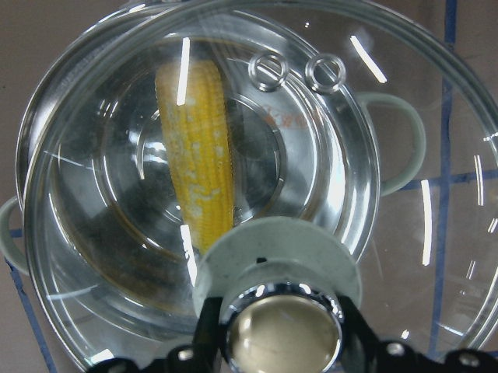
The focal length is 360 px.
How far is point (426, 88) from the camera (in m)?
0.34
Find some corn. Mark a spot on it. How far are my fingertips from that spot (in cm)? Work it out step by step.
Where the fingertips would meet: at (277, 316), depth: about 16.0 cm
Corn: at (192, 116), depth: about 25.8 cm
Ahead = object depth - fingertip depth = 25.8 - 16.0 = 9.8 cm
Right of the fingertips: about -5.3 cm
Down from the fingertips: about -10.8 cm
Total distance = sqrt(ahead^2 + right^2 + down^2) = sqrt(9.8^2 + (-5.3)^2 + (-10.8)^2) = 15.5 cm
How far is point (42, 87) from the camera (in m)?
0.22
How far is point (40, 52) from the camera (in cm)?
33.7
